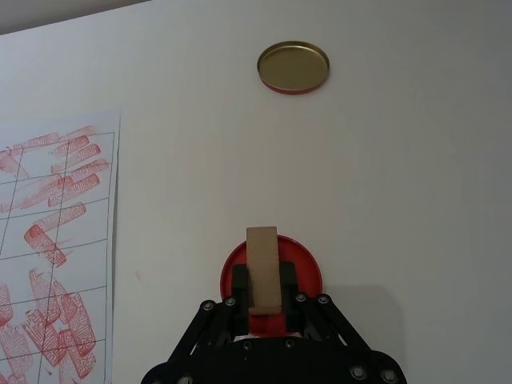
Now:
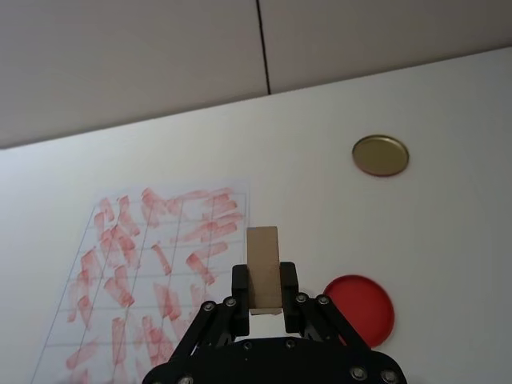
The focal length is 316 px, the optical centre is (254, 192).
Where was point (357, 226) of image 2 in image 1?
[264, 162]
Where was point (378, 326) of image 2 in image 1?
hidden
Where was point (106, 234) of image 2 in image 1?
out of view
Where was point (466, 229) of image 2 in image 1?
[399, 151]
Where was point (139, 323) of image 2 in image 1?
out of view
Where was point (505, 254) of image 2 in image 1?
[445, 178]
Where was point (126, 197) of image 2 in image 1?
out of view
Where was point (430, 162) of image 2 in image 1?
[355, 71]
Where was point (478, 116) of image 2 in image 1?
[409, 13]
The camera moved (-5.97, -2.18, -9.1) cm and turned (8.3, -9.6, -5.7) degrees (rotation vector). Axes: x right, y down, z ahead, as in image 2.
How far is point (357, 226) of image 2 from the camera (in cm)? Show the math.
In image 1: (264, 162)
Lens distortion: small
Without the rotation = (264, 162) rotated by (-8.3, 9.6, 5.7) degrees = (318, 212)
Shift in x = 318 - 357 = -39 px
Pixels from centre = 318 - 254 = 64 px
Depth = (focal length · move right - pixels from centre · move ahead) / shift = (316 · (-5.97) - 64 · (-9.1)) / (-39) = (-1886.52 - (-582.4)) / (-39) = -1304.12 / (-39) = 33.4 cm
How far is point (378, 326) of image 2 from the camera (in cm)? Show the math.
In image 1: hidden, so can't triangulate
Depth ≈ 27.2 cm
